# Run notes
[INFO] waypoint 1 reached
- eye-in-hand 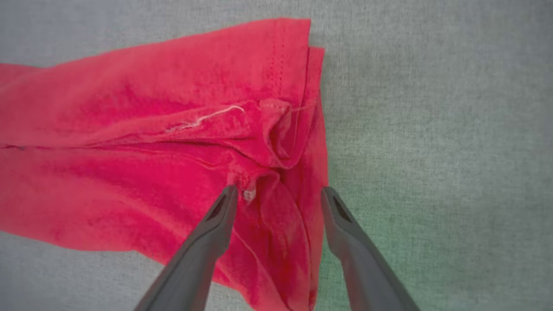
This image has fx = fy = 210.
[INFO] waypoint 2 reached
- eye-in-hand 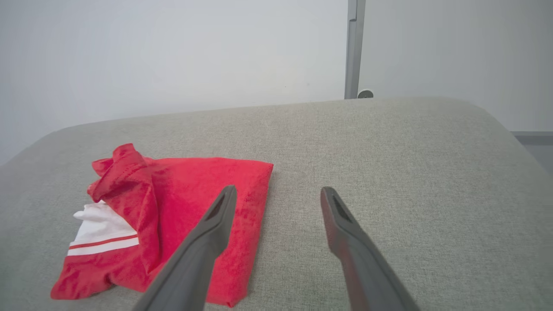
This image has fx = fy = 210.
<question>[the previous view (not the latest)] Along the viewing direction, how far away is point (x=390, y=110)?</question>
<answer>12.1 centimeters</answer>
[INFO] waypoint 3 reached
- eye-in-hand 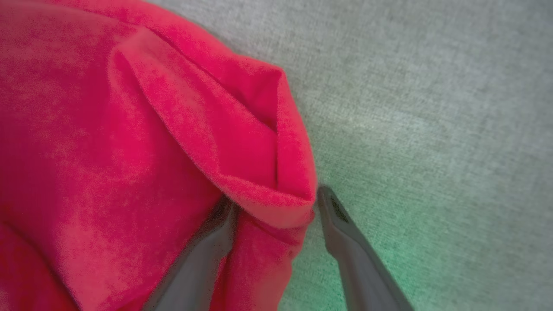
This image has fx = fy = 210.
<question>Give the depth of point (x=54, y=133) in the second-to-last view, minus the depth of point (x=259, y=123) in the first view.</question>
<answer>46.0 centimeters</answer>
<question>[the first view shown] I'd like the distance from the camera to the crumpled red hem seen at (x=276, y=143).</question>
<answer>11.2 centimeters</answer>
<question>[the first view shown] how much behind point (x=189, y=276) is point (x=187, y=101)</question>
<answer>6.1 centimeters</answer>
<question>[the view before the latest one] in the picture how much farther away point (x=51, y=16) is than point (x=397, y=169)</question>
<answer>30.3 centimeters</answer>
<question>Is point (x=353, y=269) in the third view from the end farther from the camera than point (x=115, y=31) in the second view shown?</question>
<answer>no</answer>
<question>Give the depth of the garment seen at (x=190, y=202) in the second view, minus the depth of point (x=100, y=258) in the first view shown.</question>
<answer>5.9 centimeters</answer>
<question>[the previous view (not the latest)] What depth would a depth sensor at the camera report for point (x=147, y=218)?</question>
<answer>19.7 centimeters</answer>
